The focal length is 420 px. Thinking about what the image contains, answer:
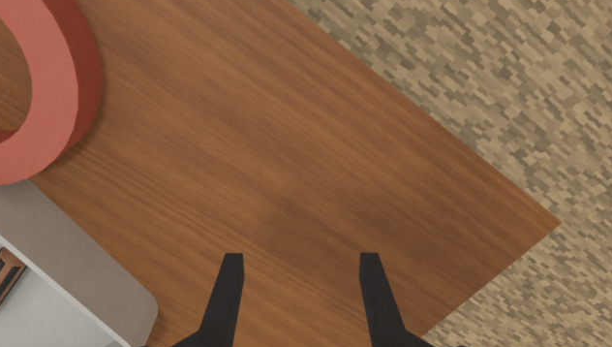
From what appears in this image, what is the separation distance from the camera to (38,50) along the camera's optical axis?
0.568ft

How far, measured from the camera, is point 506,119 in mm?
1046

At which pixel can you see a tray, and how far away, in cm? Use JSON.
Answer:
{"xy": [29, 314], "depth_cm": 26.9}

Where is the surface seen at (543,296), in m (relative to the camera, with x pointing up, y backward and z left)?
(-0.369, -1.306, -0.717)

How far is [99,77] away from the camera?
0.655 feet

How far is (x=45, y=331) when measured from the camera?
275 mm

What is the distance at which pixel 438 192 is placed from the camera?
234 millimetres

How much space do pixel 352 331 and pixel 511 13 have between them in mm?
902

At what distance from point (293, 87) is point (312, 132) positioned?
0.025 meters

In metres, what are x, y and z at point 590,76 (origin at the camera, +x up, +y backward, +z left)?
(0.230, -0.998, -0.667)

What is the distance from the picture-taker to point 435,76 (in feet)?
3.260

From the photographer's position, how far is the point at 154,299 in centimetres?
26.6

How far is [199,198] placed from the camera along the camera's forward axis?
234 millimetres
